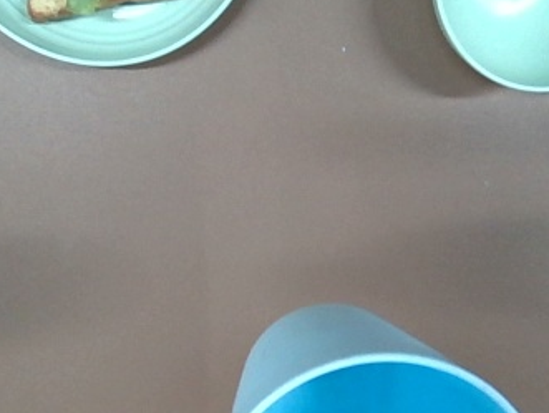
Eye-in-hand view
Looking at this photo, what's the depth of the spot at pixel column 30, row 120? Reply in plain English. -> The distance between the lens and the spot at pixel column 30, row 120 is 42.7 centimeters.
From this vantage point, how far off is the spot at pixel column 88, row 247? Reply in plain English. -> The distance from the camera to the spot at pixel column 88, row 247 is 44.4 centimeters.
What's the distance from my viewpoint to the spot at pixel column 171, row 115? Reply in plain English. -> The depth of the spot at pixel column 171, row 115 is 43.2 centimeters.
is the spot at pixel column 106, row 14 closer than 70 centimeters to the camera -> Yes.
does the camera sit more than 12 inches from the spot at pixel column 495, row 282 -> Yes.
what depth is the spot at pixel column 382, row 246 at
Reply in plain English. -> The depth of the spot at pixel column 382, row 246 is 45.6 centimeters.
